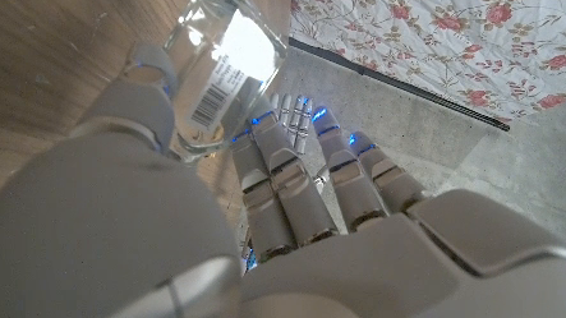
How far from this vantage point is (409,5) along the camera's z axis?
0.631 meters

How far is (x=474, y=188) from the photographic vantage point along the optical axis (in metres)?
0.984

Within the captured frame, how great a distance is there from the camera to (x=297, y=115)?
19.79 inches

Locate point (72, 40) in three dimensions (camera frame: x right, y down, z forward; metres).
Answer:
(-0.107, -0.056, 0.162)

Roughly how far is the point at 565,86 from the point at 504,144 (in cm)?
37.6

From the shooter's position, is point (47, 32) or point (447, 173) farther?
point (447, 173)

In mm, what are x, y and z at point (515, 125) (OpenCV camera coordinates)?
(904, -119, 1014)

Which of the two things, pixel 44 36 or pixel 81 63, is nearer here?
pixel 44 36

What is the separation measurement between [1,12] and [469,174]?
118.4cm

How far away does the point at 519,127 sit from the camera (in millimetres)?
1014

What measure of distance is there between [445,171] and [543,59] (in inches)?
17.92

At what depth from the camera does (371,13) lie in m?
0.701

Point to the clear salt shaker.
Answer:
[216,60]

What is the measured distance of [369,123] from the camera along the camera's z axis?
1004 mm

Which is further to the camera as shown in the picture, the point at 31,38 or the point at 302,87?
the point at 302,87

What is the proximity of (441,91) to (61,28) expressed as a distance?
0.995m

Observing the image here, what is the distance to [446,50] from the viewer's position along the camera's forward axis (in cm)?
71.6

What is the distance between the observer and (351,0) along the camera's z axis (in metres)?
0.685
